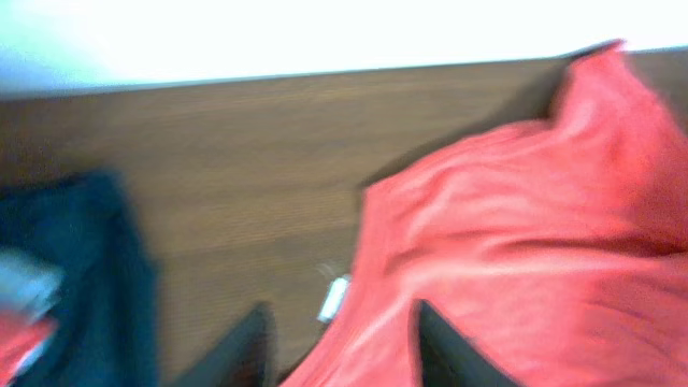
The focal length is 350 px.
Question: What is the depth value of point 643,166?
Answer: Its depth is about 35.6 cm.

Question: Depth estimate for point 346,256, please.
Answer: That's 28.8 cm.

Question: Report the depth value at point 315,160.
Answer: About 30.3 cm from the camera.

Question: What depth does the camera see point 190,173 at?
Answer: Roughly 28.3 cm.

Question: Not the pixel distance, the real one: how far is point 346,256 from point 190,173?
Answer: Best guess: 14.4 cm.

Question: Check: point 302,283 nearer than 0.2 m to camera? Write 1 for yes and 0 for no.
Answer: 0

